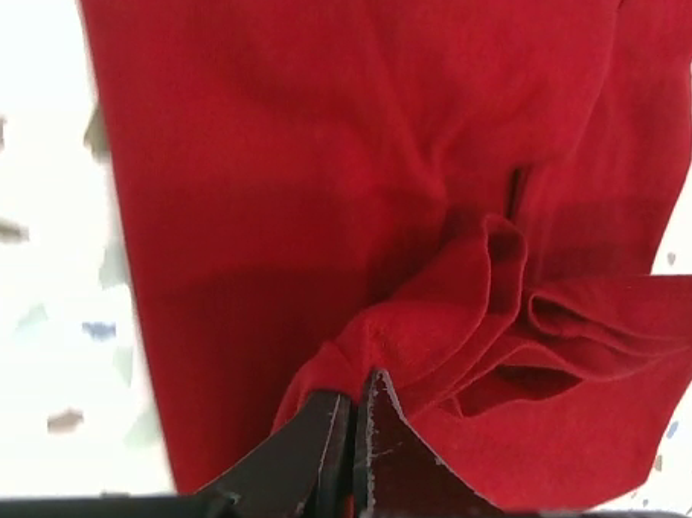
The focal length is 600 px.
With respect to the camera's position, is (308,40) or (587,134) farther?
(587,134)

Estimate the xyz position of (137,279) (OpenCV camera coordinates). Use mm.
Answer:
(-63, 6, 185)

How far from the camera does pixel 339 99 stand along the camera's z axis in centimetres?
19.1

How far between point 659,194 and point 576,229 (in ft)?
0.199

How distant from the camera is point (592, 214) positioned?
0.264 metres

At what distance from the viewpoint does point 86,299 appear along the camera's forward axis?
184mm

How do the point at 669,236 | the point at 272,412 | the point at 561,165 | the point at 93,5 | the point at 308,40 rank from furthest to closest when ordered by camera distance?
the point at 669,236 > the point at 561,165 > the point at 272,412 > the point at 308,40 > the point at 93,5

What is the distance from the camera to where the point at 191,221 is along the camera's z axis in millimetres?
184

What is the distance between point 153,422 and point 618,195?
0.222m

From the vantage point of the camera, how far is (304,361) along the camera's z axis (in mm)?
210

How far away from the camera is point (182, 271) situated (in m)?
0.188

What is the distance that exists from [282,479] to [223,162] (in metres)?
0.121

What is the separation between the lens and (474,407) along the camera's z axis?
8.90 inches

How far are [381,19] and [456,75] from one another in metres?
0.031

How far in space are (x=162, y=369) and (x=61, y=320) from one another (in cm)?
3.4

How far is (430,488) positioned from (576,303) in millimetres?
157

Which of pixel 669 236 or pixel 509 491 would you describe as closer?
pixel 509 491

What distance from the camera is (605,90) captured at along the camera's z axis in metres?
0.246

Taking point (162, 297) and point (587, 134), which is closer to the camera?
point (162, 297)

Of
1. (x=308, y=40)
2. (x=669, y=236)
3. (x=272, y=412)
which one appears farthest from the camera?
(x=669, y=236)

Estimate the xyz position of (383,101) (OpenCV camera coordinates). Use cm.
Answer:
(1.2, -5.2, 19.6)

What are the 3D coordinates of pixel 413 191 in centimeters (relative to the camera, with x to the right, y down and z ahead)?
(2.4, -2.4, 21.0)

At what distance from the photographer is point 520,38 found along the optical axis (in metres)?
0.202
